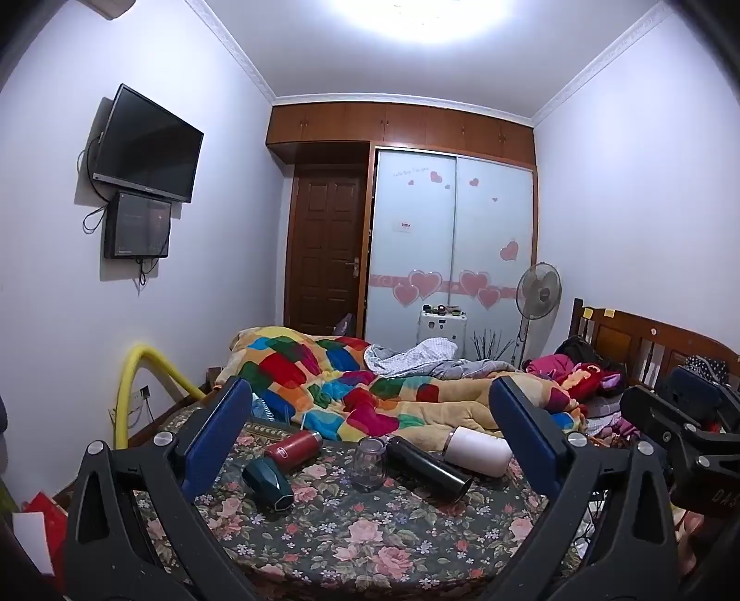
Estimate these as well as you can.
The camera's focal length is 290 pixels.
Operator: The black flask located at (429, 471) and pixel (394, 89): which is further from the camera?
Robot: Pixel (394, 89)
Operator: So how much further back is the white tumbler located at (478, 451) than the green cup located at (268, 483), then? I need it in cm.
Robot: Roughly 9 centimetres
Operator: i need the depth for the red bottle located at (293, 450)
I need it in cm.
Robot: Roughly 48 centimetres
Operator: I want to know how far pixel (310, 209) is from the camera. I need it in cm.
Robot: Roughly 289 centimetres
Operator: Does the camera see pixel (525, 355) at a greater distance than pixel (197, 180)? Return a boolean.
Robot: True
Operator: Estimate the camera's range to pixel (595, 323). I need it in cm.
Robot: Roughly 127 centimetres
